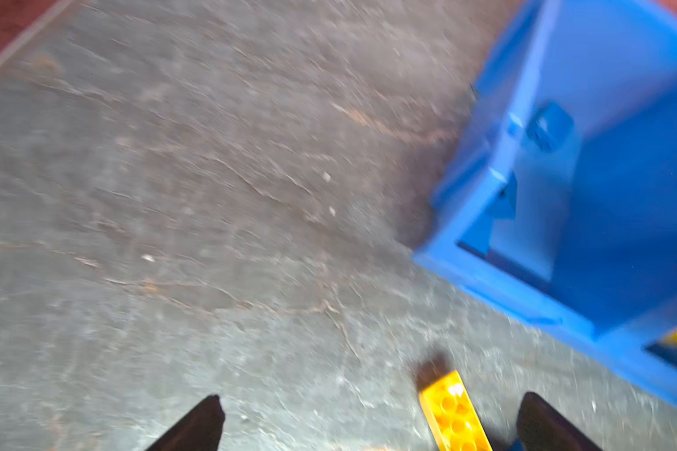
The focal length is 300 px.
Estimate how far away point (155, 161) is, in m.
0.23
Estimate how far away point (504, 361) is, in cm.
26.2
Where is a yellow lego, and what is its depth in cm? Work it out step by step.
Pixel: (446, 404)
Endpoints: (435, 439), (479, 420)
Apparent size = sqrt((479 - 435)^2 + (439 - 420)^2) = 48 px
Physical size: about 3.5 cm
Depth = focal length * physical size / apparent size = 300 * 3.5 / 48 = 21.9 cm
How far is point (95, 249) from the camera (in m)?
0.21
